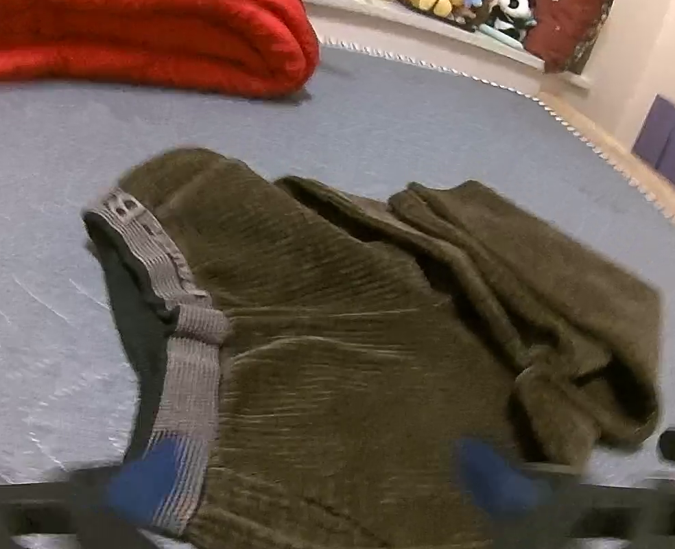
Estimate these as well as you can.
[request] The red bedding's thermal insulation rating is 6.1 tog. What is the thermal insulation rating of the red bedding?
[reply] 6.1 tog
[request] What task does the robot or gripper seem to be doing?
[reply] Folding or picking up clothing
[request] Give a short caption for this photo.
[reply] Crumpled garment on a bed
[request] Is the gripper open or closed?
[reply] The gripper is open.
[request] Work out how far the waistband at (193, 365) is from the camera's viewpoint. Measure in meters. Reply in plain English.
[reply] Around 0.315 meters.
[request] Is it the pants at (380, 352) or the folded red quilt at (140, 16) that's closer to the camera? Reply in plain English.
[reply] The closer one is the pants.
